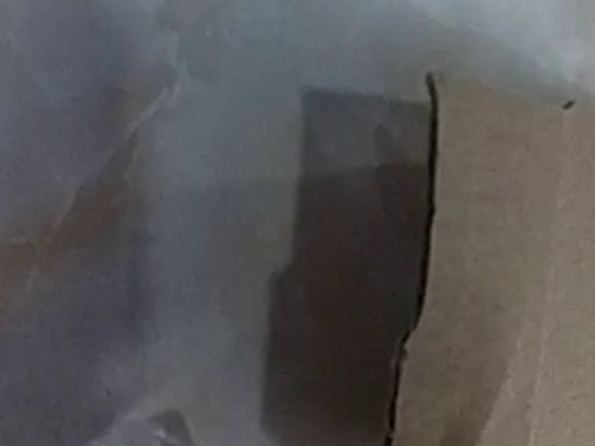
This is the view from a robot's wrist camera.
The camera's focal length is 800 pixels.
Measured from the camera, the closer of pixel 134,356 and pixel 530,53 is pixel 134,356.
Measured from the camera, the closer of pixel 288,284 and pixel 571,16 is pixel 288,284.
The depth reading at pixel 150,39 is 4 inches.
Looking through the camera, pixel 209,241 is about 5 inches away.
